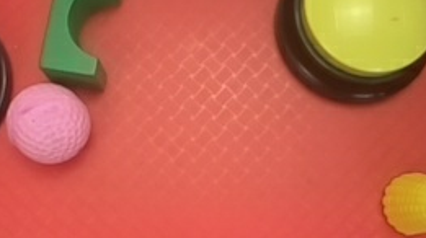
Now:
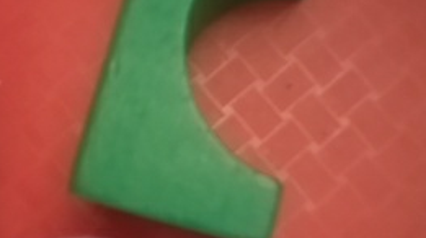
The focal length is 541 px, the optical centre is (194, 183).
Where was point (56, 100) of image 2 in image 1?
[36, 49]
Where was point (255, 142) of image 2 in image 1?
[107, 57]
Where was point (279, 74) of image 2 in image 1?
[114, 32]
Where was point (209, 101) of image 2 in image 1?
[90, 44]
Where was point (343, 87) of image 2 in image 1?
[138, 34]
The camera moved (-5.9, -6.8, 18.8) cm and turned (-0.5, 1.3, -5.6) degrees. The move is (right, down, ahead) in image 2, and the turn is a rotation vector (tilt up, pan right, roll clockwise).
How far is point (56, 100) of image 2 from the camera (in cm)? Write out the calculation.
Same point in image 1: (36, 49)
Lens distortion: small
Without the rotation = (36, 49) rotated by (0.5, -1.3, 5.6) degrees = (36, 28)
Shift in y = 28 - 100 = -72 px
Pixels from centre = 28 - 183 = -155 px
Depth = (focal length * move down - pixels from centre * move ahead) / shift = (541 * (-6.8) - (-155) * 18.8) / (-72) = (-3678.8 - (-2914)) / (-72) = -764.8 / (-72) = 10.6 cm
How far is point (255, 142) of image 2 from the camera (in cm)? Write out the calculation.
Same point in image 1: (107, 57)
Lens distortion: small
Without the rotation = (107, 57) rotated by (0.5, -1.3, 5.6) degrees = (107, 43)
Shift in x = 107 - 255 = -148 px
Pixels from centre = 107 - 194 = -87 px
Depth = (focal length * move right - pixels from centre * move ahead) / shift = (541 * (-5.9) - (-87) * 18.8) / (-148) = (-3191.9 - (-1635.6)) / (-148) = -1556.3 / (-148) = 10.5 cm
